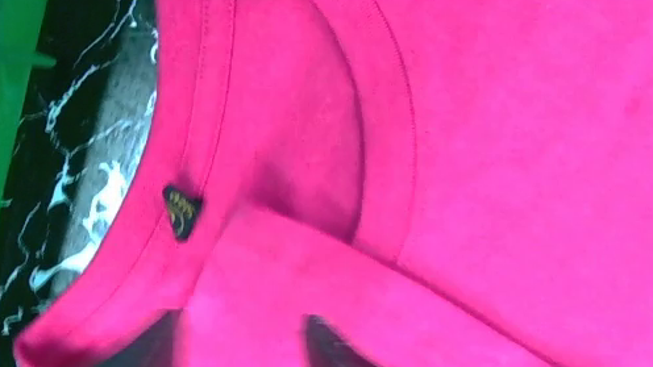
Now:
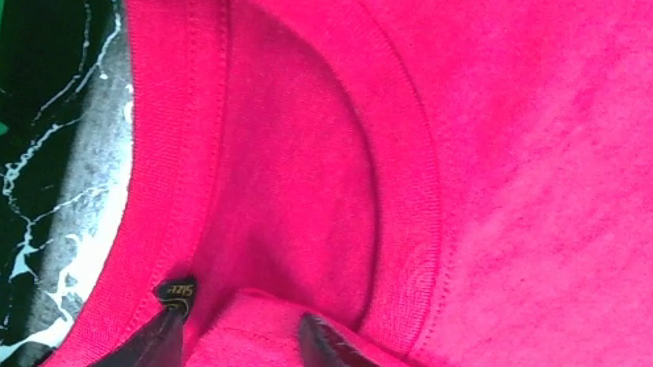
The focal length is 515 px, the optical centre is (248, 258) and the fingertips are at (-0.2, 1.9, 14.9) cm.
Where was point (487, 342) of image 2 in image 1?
[463, 251]
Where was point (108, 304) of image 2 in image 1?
[133, 223]
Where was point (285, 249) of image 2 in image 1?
[285, 169]
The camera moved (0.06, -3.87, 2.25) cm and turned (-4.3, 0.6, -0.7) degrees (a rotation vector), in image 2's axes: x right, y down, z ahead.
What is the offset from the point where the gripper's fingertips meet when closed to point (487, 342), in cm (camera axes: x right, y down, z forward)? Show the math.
Match in image 1: (463, 251)
Lens distortion: small
With the camera's turn undone = (463, 251) rotated by (4.3, -0.6, 0.7) degrees = (458, 215)
Shift in y = 215 - 342 = -127 px
Pixels from centre = 215 - 258 = -43 px
Depth = (focal length · move down - pixels from centre · move ahead) / shift = (515 · (-3.87) - (-43) · 2.25) / (-127) = (-1993.05 - (-96.75)) / (-127) = -1896.3 / (-127) = 14.9 cm
Right of the camera = (x - centre x) · depth / focal length = (487 - 248) · 14.9 / 515 = 6.9 cm
Down from the camera = (y - centre y) · depth / focal length = (342 - 258) · 14.9 / 515 = 2.4 cm
From the fingertips = (right, down, depth) - fingertips = (6.9, 2.4, 14.9) - (-0.2, 1.9, 14.9) = (7.1, 0.5, 0.0) cm
Would closing now pinch that exact spot? no
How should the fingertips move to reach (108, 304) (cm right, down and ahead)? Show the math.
Match in image 1: (133, 223)
Lens distortion: small
With the camera's turn undone = (133, 223) rotated by (4.3, -0.6, 0.7) degrees = (127, 182)
Shift in y = 182 - 304 = -122 px
Pixels from centre = 182 - 258 = -76 px
Depth = (focal length · move down - pixels from centre · move ahead) / shift = (515 · (-3.87) - (-76) · 2.25) / (-122) = (-1993.05 - (-171)) / (-122) = -1822.05 / (-122) = 14.9 cm
Right of the camera = (x - centre x) · depth / focal length = (108 - 248) · 14.9 / 515 = -4.1 cm
Down from the camera = (y - centre y) · depth / focal length = (304 - 258) · 14.9 / 515 = 1.3 cm
From the fingertips = (right, down, depth) - fingertips = (-4.1, 1.3, 14.9) - (-0.2, 1.9, 14.9) = (-3.9, -0.6, 0.0) cm
Would closing now pinch that exact spot? maybe
